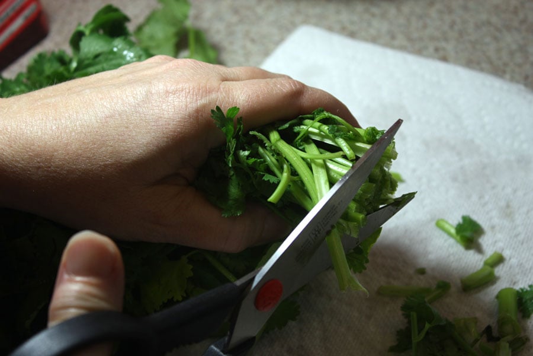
The scissor pivot screw @ (269, 295) sits 34.4 centimeters from the camera.
The depth of the scissor blade @ (307, 241) is 34.4 centimeters.
From the lens, the spot at (461, 195) is about 47.4 centimeters away.
The picture puts the bunch of parsley @ (299, 174) at a depth of 35.3 centimeters.
